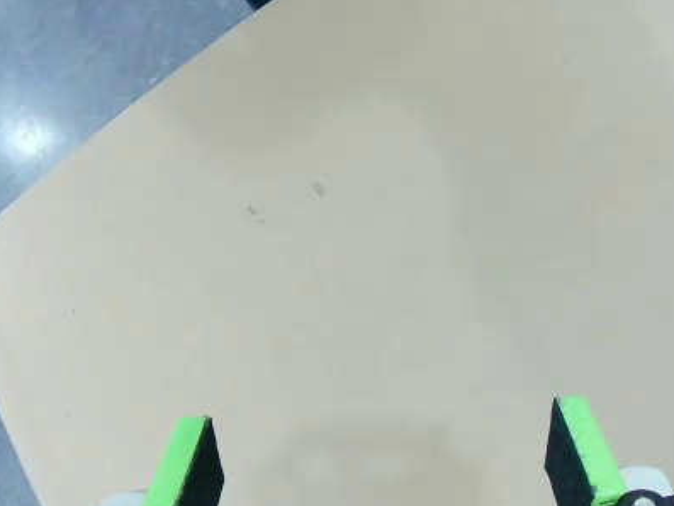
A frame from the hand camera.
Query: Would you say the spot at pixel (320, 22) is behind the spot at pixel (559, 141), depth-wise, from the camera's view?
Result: yes
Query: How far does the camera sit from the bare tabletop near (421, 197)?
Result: 465 mm
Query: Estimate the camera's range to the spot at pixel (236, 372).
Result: 469 mm
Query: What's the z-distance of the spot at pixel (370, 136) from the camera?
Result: 486 mm
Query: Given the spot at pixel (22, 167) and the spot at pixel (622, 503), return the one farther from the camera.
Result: the spot at pixel (22, 167)
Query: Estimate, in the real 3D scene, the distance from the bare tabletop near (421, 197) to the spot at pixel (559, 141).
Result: 117 mm
